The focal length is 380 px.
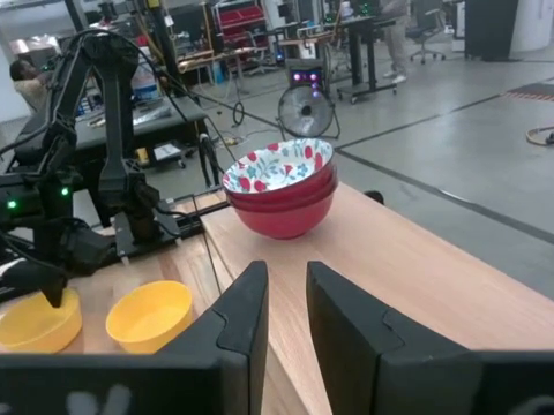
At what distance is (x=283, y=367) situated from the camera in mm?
271

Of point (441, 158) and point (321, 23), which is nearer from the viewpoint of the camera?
point (441, 158)

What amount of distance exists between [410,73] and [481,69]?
2.896 feet

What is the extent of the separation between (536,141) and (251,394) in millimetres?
3576

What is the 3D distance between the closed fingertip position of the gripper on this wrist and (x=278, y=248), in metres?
0.29

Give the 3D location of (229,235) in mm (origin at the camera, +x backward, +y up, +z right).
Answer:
(-444, -34, -58)

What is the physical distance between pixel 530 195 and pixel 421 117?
5.950 feet

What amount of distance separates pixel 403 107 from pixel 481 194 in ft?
7.09

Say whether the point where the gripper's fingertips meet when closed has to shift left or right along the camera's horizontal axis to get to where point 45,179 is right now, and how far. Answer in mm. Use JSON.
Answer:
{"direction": "left", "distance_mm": 326}

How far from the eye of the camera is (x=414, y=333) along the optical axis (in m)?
0.07

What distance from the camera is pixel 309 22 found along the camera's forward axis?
490.6 cm

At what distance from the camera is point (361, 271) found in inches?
13.72

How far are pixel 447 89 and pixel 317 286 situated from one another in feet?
17.09

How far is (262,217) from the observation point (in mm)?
365

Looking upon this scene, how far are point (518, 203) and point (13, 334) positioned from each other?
2.55 metres

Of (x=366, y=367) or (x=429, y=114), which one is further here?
(x=429, y=114)

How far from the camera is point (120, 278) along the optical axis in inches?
26.12

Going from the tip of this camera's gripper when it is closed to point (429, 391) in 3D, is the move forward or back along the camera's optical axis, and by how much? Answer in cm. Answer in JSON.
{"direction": "back", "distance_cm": 6.2}

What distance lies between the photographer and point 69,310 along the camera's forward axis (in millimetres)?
543

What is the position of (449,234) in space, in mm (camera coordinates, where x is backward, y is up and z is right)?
(-2131, -150, 947)

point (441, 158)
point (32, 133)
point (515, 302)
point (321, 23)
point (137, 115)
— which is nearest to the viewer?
point (515, 302)

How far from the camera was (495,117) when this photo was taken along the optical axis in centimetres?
360.1

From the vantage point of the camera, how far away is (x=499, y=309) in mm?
288

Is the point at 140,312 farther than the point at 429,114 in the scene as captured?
No

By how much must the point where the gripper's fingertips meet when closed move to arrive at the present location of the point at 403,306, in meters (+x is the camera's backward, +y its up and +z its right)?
(-0.195, -0.059, 0.097)

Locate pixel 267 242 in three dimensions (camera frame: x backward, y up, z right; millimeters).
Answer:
(-416, -39, -12)

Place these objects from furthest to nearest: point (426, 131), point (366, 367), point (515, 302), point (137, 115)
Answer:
point (426, 131), point (137, 115), point (515, 302), point (366, 367)
